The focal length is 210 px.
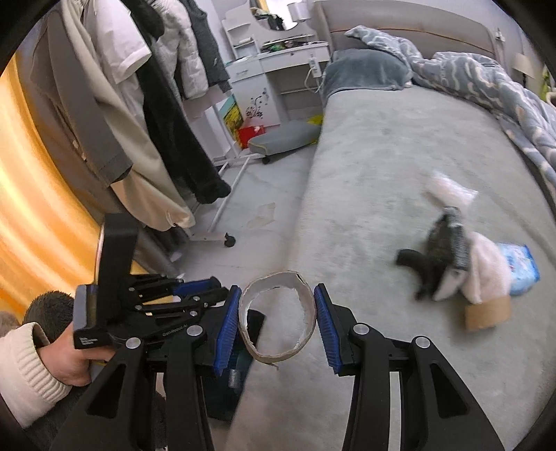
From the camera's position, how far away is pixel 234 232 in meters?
0.948

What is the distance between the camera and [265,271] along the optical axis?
765 mm

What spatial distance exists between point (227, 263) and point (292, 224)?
310 millimetres

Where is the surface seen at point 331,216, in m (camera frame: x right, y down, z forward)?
(0.069, -0.022, 0.266)

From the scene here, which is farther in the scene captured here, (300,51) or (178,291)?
(300,51)

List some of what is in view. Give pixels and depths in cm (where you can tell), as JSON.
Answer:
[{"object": "cardboard tape ring", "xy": [276, 316]}, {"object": "grey bedspread", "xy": [400, 145], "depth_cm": 32.5}, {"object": "black packet", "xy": [446, 238], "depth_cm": 13.8}]

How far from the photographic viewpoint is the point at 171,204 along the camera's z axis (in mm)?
560

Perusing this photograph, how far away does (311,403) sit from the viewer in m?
0.128

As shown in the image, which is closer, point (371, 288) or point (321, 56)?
point (371, 288)

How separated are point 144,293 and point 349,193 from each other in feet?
0.939

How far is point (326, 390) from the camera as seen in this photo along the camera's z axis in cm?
13.2

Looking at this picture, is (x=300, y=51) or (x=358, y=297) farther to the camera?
(x=300, y=51)

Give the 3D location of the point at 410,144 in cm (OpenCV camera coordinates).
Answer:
(25.1, -16.9, 32.0)

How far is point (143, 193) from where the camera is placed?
511 millimetres

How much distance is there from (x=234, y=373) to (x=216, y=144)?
4.279 ft

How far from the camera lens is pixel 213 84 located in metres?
0.804

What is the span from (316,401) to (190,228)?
98.0 cm

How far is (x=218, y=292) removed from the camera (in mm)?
228
